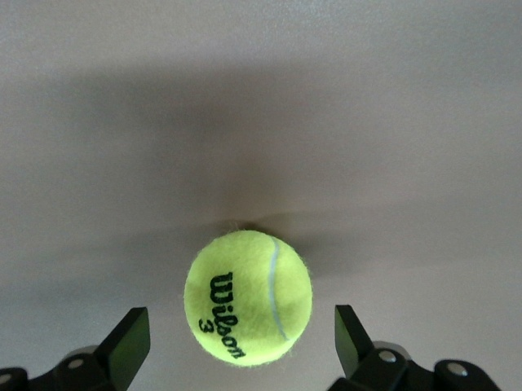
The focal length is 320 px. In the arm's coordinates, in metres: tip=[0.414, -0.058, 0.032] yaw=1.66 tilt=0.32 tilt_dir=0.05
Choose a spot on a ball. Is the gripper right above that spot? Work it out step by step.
Ball: at (247, 295)
Spot straight below the gripper: (242, 311)
Error right in the image ≈ 0.004 m
Error up in the image ≈ 0.027 m
Image right, in the arm's axes = (cos(yaw), sin(yaw)) = (cos(1.66), sin(1.66)) = (-0.089, 0.996)
Image up, in the arm's axes = (-sin(yaw), cos(yaw)) = (-0.996, -0.089)
Move = error right · image right + error up · image up = 0.004 · (-0.089, 0.996) + 0.027 · (-0.996, -0.089) = (-0.027, 0.002) m
Goal = tip + move = (0.414, -0.058) + (-0.027, 0.002) = (0.387, -0.056) m
Distance to move = √((-0.027)² + 0.002²) = 0.027 m
Lined up (within 0.02 m)? 0.027 ≥ 0.02, so no
